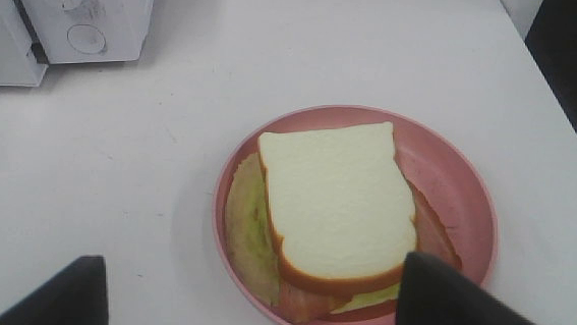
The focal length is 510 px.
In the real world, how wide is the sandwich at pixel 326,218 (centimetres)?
The span of the sandwich at pixel 326,218 from edge to edge is 14.2 centimetres.

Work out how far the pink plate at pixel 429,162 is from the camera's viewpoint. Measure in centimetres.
Seen from the camera, the pink plate at pixel 429,162 lies at a depth of 42.6 centimetres.

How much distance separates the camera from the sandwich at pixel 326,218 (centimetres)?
The sandwich at pixel 326,218 appears at a camera distance of 35.1 centimetres.

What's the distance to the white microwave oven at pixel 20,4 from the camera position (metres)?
The camera is separated from the white microwave oven at pixel 20,4 by 0.477 metres.

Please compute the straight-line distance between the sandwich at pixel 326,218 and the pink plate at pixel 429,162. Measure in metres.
The sandwich at pixel 326,218 and the pink plate at pixel 429,162 sit about 0.129 metres from each other.

